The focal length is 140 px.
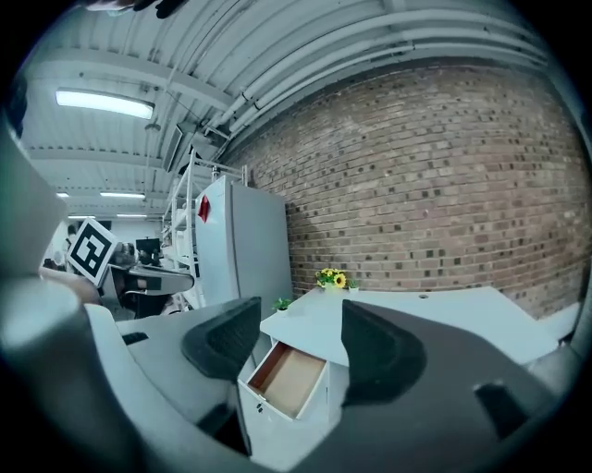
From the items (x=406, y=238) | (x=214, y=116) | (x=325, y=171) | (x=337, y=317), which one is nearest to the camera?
(x=337, y=317)

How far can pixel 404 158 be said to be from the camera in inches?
26.56

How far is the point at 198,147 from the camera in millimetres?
1529

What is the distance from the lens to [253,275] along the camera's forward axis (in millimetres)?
807

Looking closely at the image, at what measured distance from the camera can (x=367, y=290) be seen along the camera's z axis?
2.750 feet

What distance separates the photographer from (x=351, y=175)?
881 millimetres

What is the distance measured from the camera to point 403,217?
0.709m

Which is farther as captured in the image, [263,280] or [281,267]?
[281,267]

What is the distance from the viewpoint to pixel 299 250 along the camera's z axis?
1.146m

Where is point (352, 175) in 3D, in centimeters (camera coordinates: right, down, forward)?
(38.4, -40.7, 87.5)

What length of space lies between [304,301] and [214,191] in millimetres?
865

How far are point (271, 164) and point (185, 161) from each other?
5.401 ft

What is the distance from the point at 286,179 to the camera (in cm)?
120.6

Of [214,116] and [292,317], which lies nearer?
[292,317]

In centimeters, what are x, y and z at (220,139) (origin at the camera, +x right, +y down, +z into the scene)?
(-109.8, -138.2, 164.1)

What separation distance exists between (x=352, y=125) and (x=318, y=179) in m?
0.498

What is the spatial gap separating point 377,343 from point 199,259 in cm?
117.1
